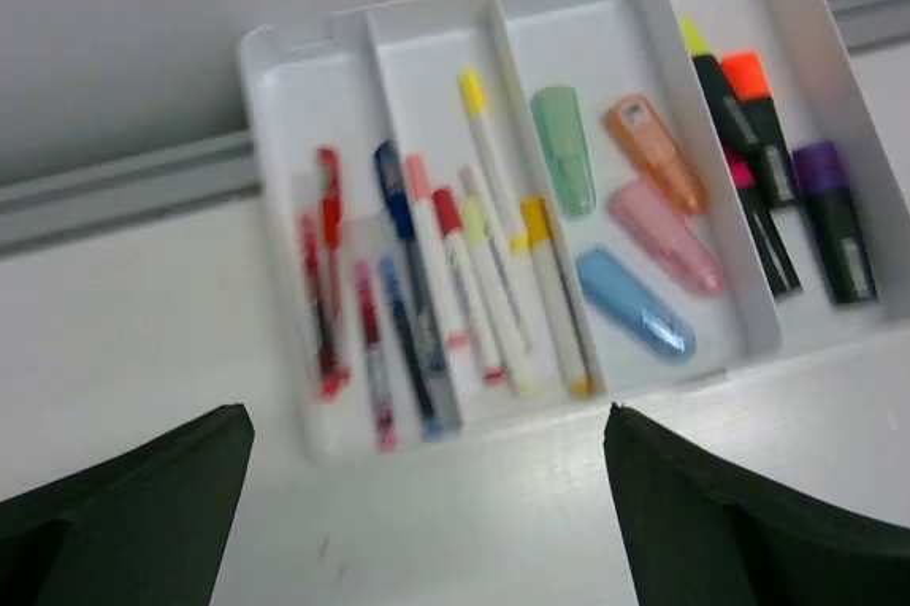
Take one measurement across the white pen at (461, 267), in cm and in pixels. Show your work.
Physical span ≈ 12.1 cm
Edges: (439, 190), (495, 382)
Span in pixels = √((495 − 439)² + (382 − 190)²) = 200 px
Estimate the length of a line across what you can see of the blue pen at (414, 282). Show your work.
Physical span ≈ 14.4 cm
Edges: (383, 144), (435, 371)
Span in pixels = √((435 − 383)² + (371 − 144)²) = 233 px
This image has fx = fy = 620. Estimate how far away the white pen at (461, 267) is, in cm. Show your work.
Distance from the camera = focal length × physical span / span in pixels = 620 × 12.1 / 200 = 37.5 cm
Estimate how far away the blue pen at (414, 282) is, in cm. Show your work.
Distance from the camera = focal length × physical span / span in pixels = 620 × 14.4 / 233 = 38.3 cm
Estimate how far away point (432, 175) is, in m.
0.39
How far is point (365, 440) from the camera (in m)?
0.36
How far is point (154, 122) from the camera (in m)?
0.41
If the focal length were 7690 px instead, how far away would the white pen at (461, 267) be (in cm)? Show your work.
Distance from the camera = focal length × physical span / span in pixels = 7690 × 12.1 / 200 = 465.2 cm
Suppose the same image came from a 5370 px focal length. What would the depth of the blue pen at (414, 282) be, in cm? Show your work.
Distance from the camera = focal length × physical span / span in pixels = 5370 × 14.4 / 233 = 331.9 cm
